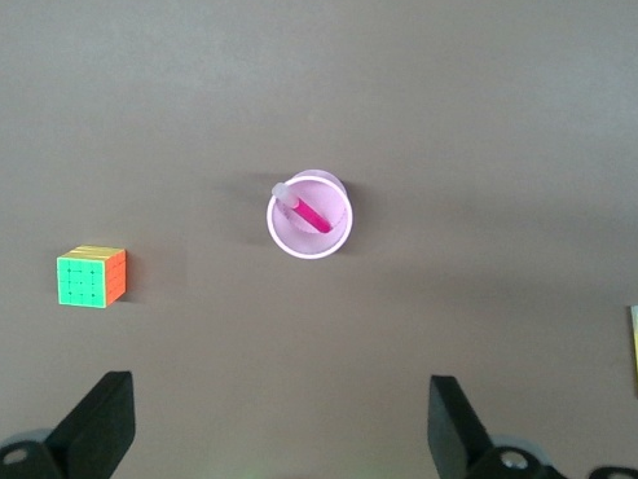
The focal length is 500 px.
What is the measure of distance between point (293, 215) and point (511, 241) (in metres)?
0.271

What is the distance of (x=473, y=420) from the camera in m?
0.126

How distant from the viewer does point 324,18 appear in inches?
22.45

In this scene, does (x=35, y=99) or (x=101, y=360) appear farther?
(x=101, y=360)

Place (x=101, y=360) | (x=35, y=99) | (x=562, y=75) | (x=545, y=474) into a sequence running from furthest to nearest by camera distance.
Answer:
(x=101, y=360)
(x=35, y=99)
(x=562, y=75)
(x=545, y=474)

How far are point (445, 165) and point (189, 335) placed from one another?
398 mm

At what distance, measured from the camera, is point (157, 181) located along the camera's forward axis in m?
0.626

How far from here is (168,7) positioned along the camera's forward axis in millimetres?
575

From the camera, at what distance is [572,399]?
2.185 feet

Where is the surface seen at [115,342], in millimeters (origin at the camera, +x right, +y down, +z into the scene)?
(-276, 139, 681)

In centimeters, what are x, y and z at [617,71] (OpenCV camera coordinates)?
(34.3, -19.3, 56.7)

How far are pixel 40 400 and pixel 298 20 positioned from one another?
62.2 centimetres

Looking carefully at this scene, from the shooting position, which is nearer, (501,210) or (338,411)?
(501,210)

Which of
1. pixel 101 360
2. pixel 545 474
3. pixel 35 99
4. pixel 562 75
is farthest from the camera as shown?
pixel 101 360

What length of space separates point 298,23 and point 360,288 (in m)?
0.330

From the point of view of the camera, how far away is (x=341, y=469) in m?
0.707

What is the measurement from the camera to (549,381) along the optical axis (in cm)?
66.2

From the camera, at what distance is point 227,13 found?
574 millimetres

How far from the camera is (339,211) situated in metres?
0.609

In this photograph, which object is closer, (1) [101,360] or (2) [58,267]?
(2) [58,267]

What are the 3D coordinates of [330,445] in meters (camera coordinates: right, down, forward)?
(0.016, 0.282, 0.699)

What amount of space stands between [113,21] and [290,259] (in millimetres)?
359

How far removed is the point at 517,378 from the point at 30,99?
0.715m
